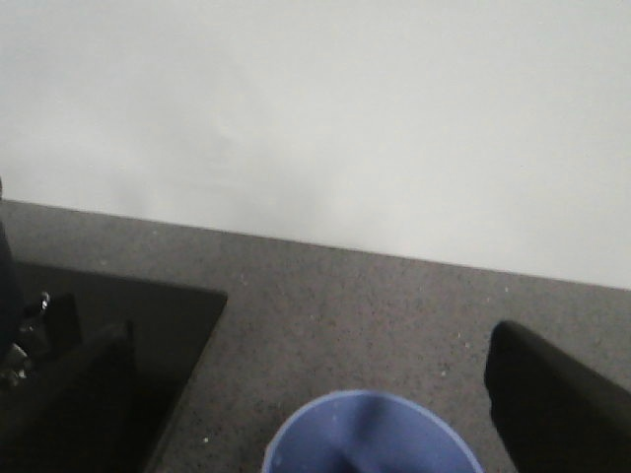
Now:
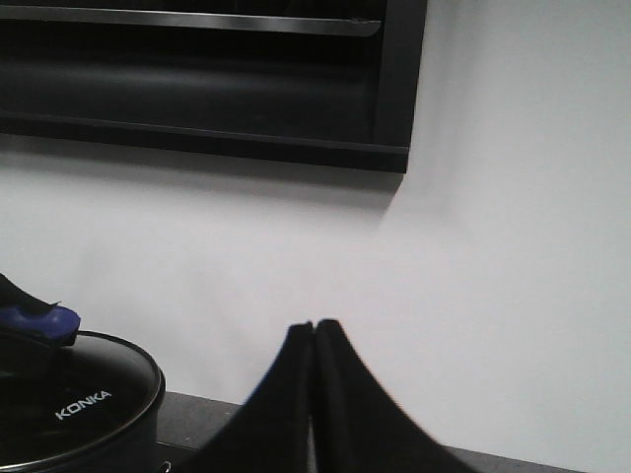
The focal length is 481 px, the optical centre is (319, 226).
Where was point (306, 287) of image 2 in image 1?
[234, 78]
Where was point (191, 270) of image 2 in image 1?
[81, 59]
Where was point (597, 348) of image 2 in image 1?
[592, 141]
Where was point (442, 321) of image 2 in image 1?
[407, 117]
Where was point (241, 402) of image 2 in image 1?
[173, 221]
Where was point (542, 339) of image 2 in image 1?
[528, 133]
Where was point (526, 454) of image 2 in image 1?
[492, 262]
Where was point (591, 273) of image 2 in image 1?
[602, 43]
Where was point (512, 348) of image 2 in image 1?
[489, 146]
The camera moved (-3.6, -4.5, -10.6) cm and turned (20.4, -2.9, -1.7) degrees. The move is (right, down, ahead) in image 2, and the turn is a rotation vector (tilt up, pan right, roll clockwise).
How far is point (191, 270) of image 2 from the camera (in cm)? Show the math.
Same point in image 1: (81, 59)
Lens distortion: small
With the camera's turn undone = (81, 59) rotated by (-20.4, 2.9, 1.7) degrees = (125, 232)
Parallax in x = 125 - 191 = -66 px
Pixels from centre = 125 - 319 = -194 px
Depth = (focal length * move right - pixels from centre * move ahead) / parallax = (481 * (-3.6) - (-194) * (-10.6)) / (-66) = (-1731.6 - 2056.4) / (-66) = -3788 / (-66) = 57.4 cm
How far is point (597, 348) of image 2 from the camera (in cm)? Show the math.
Same point in image 1: (592, 141)
Lens distortion: small
With the camera's turn undone = (592, 141) rotated by (-20.4, 2.9, 1.7) degrees = (626, 323)
Parallax in x = 626 - 597 = 29 px
Pixels from centre = 626 - 319 = 307 px
Depth = (focal length * move right - pixels from centre * move ahead) / parallax = (481 * (-3.6) - 307 * (-10.6)) / 29 = (-1731.6 - (-3254.2)) / 29 = 1522.6 / 29 = 52.5 cm
